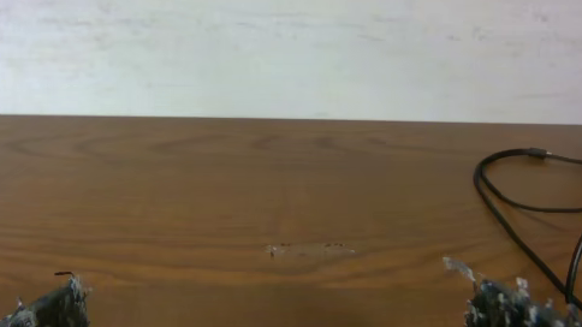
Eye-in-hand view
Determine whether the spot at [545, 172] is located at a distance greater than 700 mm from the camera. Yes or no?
no
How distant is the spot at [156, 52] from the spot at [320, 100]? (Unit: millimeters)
251
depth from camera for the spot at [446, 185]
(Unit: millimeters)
471
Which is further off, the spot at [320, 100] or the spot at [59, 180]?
spot at [320, 100]
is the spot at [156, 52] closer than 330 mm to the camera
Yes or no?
no
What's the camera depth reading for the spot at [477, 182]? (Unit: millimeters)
480
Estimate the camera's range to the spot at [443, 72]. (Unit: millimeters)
601
